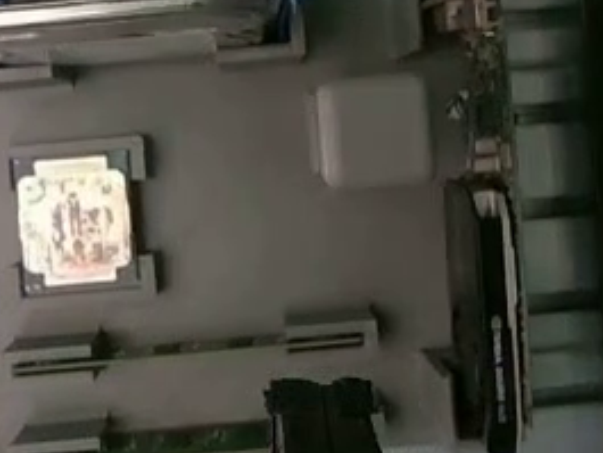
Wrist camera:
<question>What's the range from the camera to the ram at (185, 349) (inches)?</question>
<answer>~14.3 in</answer>
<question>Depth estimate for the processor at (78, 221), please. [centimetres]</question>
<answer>~34.9 cm</answer>
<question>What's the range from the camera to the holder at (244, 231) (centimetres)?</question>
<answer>~36.6 cm</answer>
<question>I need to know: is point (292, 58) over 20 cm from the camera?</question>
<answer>Yes</answer>
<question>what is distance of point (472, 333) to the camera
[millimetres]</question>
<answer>~317 mm</answer>
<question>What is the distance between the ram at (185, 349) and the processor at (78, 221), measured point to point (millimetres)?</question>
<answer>~66 mm</answer>
